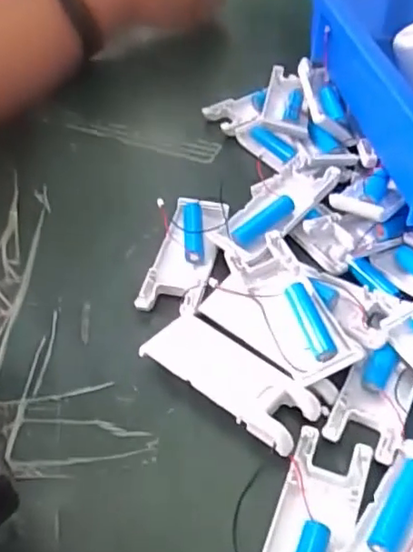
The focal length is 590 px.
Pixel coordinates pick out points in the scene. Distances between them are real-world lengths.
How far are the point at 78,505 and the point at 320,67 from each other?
408mm

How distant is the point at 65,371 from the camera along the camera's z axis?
1.176 feet

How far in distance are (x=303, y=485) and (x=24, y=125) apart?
381mm

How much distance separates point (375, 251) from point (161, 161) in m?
0.20

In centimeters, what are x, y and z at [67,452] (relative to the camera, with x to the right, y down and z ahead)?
(-7.4, 9.5, 32.8)

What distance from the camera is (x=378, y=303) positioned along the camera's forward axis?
0.36 m

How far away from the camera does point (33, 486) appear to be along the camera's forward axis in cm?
31.7

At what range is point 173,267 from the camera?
40.1cm

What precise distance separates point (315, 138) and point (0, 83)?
10.57 inches

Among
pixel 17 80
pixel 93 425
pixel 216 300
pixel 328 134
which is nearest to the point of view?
pixel 93 425

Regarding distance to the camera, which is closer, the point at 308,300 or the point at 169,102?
the point at 308,300

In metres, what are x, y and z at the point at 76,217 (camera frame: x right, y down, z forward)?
(-0.098, -0.045, 0.455)

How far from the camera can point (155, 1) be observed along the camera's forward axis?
599 millimetres

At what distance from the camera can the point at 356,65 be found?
1.694ft

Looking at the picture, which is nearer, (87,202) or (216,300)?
(216,300)

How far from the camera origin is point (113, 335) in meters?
0.38

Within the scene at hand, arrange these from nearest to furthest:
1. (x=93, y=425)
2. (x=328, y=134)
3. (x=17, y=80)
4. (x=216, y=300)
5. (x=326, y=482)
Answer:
(x=326, y=482)
(x=93, y=425)
(x=216, y=300)
(x=328, y=134)
(x=17, y=80)

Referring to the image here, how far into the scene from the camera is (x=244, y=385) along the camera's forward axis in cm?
32.8

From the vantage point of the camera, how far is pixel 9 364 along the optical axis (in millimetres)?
364

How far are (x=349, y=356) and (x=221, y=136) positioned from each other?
256mm

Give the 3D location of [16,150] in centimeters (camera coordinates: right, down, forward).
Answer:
(-15.6, -10.4, 49.8)

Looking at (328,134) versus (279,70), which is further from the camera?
(279,70)

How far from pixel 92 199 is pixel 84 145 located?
2.80 inches
